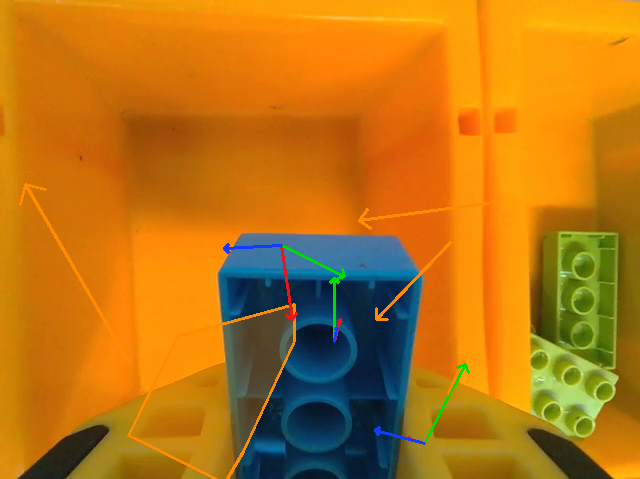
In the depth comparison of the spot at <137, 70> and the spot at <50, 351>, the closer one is the spot at <50, 351>.
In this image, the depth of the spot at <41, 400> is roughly 3.7 in.
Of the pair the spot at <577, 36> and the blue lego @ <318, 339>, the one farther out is the spot at <577, 36>.
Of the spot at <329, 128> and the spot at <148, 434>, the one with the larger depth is the spot at <329, 128>.
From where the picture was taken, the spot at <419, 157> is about 4.6 in away.
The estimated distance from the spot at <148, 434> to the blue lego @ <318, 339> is 1.3 in.
